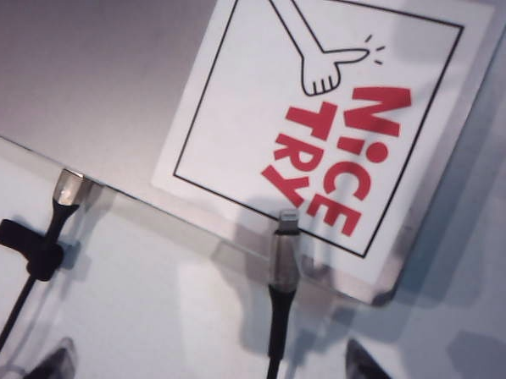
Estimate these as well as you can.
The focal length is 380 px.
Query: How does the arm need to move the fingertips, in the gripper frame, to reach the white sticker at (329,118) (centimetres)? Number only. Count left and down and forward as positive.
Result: (-3.8, -4.2, +6.2)
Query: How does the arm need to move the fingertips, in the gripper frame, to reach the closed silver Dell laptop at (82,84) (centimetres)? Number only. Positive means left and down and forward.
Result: (+6.1, -4.4, +10.6)
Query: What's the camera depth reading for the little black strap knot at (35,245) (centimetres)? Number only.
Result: 19.2
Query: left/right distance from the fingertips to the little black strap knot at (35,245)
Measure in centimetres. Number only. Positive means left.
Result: +9.4
